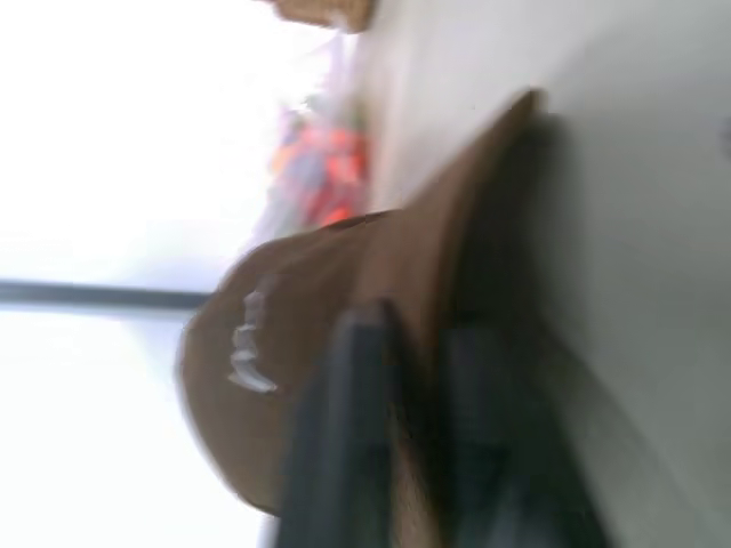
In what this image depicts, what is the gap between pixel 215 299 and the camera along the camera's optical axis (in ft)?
0.62

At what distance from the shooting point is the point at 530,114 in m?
0.12

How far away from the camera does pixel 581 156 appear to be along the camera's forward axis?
0.386 ft

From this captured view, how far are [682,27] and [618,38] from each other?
19 millimetres

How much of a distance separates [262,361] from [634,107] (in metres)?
0.13

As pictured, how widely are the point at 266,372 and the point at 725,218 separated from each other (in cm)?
12.7

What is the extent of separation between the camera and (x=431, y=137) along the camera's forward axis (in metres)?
0.24

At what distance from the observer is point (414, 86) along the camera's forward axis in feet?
0.92

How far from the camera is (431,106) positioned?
0.24 m

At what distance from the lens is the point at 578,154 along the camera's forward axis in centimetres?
11.8

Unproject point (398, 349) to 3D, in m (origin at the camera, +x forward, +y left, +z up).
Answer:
(0.083, -0.006, -0.014)

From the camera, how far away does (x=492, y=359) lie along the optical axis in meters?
0.07

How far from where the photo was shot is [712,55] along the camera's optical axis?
0.286 feet

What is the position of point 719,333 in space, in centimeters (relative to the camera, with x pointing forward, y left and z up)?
(8.3, -6.6, -1.1)

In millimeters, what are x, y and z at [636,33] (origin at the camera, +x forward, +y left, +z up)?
(106, -65, 58)

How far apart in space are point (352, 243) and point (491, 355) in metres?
0.09
